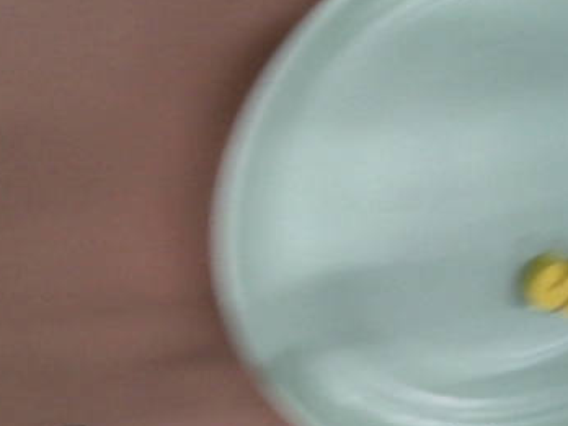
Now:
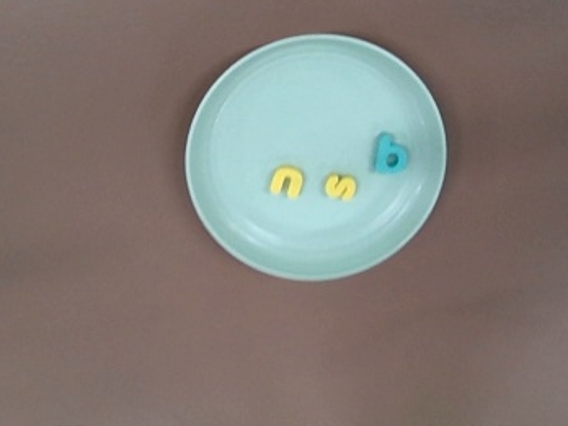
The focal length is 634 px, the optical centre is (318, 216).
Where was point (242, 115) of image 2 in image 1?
[352, 111]
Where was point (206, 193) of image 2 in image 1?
[255, 295]
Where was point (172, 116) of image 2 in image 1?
[182, 110]
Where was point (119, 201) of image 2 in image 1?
[54, 302]
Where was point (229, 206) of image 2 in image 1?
[303, 323]
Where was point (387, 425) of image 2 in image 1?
out of view
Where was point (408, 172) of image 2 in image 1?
out of view
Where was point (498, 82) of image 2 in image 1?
out of view
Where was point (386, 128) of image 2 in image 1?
out of view
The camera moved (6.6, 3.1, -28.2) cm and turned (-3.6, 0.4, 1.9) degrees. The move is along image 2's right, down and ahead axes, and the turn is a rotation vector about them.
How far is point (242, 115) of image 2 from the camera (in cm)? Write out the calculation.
Same point in image 1: (352, 111)
Lens distortion: small
With the camera's turn undone = (352, 111) rotated by (3.6, -0.4, -1.9) degrees = (344, 69)
Shift in x = 344 - 242 = 102 px
Pixels from centre = 344 - 318 = 26 px
Depth = (focal length × move right - pixels from centre × move ahead) / shift = (634 × 6.6 - 26 × (-28.2)) / 102 = (4184.4 - (-733.2)) / 102 = 4917.6 / 102 = 48.2 cm
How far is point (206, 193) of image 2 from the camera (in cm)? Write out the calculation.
Same point in image 1: (255, 295)
Lens distortion: small
With the camera's turn undone = (255, 295) rotated by (3.6, -0.4, -1.9) degrees = (253, 257)
Shift in y = 257 - 193 = 64 px
Pixels from centre = 257 - 216 = 41 px
Depth = (focal length × move down - pixels from centre × move ahead) / shift = (634 × 3.1 - 41 × (-28.2)) / 64 = (1965.4 - (-1156.2)) / 64 = 3121.6 / 64 = 48.8 cm
